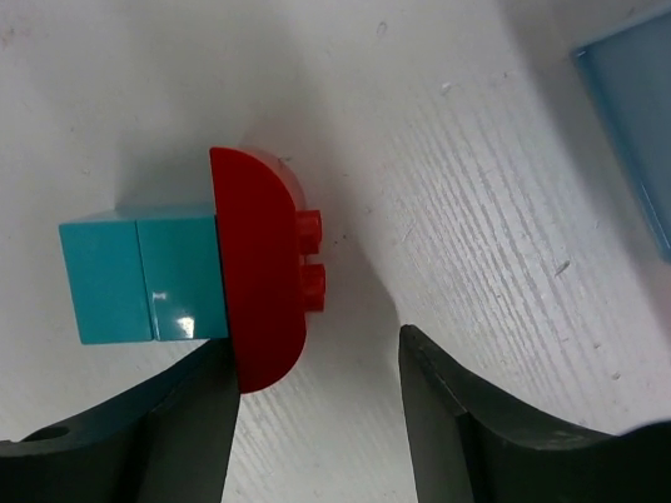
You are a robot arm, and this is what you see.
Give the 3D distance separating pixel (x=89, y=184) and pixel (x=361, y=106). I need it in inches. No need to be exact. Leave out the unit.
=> 3
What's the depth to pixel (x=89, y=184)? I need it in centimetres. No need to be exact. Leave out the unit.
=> 15
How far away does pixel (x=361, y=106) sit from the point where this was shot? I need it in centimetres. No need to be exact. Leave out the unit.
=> 14
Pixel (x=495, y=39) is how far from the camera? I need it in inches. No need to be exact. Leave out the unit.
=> 6
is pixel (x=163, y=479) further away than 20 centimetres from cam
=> nope
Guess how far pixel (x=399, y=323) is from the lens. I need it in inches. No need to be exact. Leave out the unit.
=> 6
